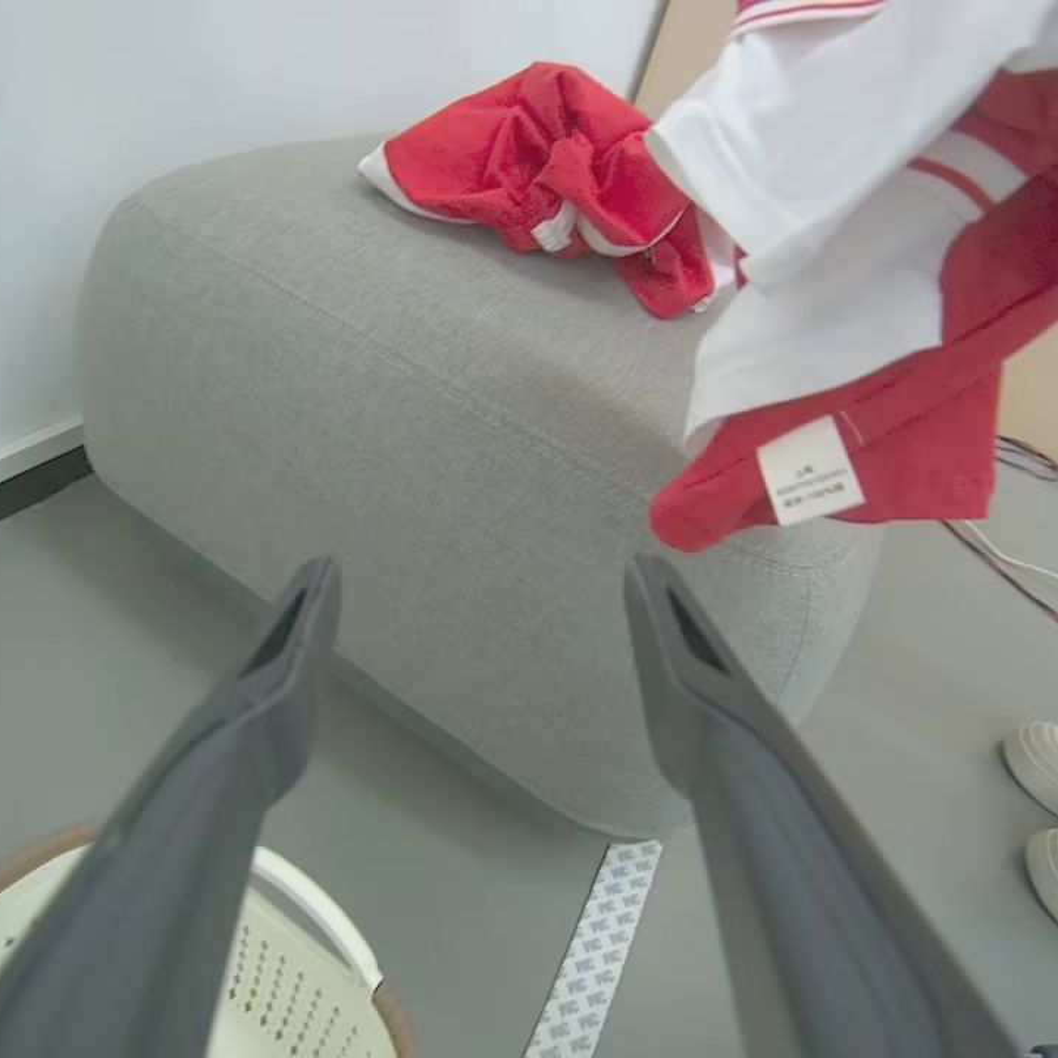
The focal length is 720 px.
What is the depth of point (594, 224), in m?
0.424
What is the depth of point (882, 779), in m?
0.683
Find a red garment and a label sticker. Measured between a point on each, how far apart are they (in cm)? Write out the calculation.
Red garment: pixel (526, 163), depth: about 46.3 cm
Label sticker: pixel (814, 487), depth: about 26.3 cm
Offset across the image: about 24.9 cm
Depth offset = 46.3 - 26.3 = 20.0 cm
Total distance = sqrt(offset across the image^2 + depth offset^2) = sqrt(24.9^2 + 20.0^2) = 31.9 cm
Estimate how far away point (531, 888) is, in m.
0.532
